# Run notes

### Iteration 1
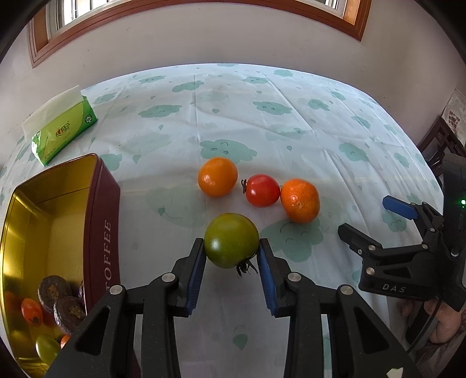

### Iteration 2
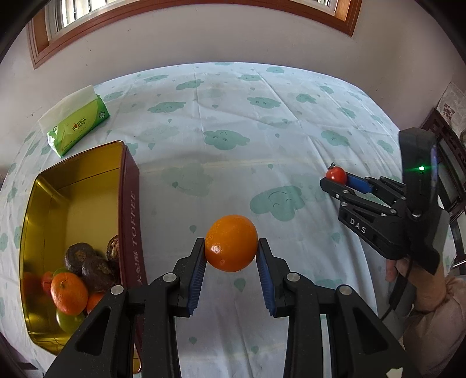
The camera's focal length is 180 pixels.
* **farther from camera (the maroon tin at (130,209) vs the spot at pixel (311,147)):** spot at pixel (311,147)
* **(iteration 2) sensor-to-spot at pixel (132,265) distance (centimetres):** 12.6
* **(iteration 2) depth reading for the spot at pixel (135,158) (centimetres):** 22.4
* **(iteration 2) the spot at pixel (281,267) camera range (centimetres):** 8.4
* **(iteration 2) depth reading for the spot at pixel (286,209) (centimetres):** 20.0
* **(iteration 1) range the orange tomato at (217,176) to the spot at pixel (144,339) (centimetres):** 13.0
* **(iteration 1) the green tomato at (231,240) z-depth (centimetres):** 10.1
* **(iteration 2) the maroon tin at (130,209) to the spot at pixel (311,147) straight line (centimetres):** 26.6
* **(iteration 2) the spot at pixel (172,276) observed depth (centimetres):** 7.6
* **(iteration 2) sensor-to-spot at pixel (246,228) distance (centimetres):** 10.9
